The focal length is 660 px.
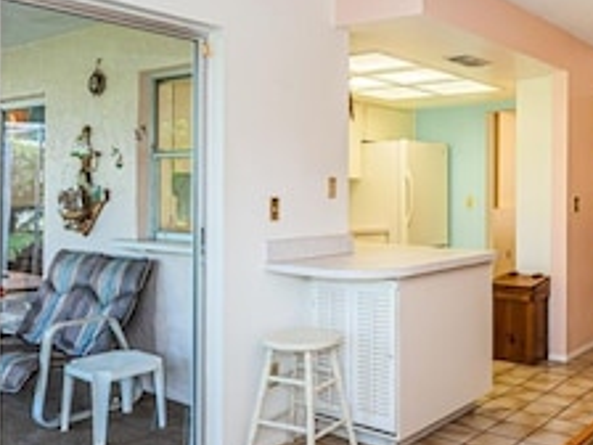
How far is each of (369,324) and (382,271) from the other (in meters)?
0.35

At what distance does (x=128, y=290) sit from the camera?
371cm

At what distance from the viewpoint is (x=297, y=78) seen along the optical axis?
11.9ft

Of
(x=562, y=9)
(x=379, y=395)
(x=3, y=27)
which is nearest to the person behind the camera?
(x=3, y=27)

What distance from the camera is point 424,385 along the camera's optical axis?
3.38 meters

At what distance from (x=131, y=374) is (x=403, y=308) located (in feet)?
4.64

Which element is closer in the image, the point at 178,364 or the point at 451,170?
the point at 178,364

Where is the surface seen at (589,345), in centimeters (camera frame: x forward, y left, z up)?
(524, -246, -103)

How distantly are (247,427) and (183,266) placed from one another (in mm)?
910

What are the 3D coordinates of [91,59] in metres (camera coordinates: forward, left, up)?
(3.46, 0.97, 0.79)

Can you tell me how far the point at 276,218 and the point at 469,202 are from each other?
16.1ft

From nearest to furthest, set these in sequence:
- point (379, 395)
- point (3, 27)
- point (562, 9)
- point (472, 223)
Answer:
point (3, 27) < point (379, 395) < point (562, 9) < point (472, 223)

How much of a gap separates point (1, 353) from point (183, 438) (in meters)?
1.12

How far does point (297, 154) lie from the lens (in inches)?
143

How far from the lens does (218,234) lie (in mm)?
3279

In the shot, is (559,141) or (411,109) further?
(411,109)

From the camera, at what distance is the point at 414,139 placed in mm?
8411

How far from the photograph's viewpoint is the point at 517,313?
4875 millimetres

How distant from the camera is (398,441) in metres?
3.26

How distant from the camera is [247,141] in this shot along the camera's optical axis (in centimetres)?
338

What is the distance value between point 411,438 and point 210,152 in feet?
5.85

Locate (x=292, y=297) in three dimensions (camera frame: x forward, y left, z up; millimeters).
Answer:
(3595, -4, -416)

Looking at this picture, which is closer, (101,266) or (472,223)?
(101,266)
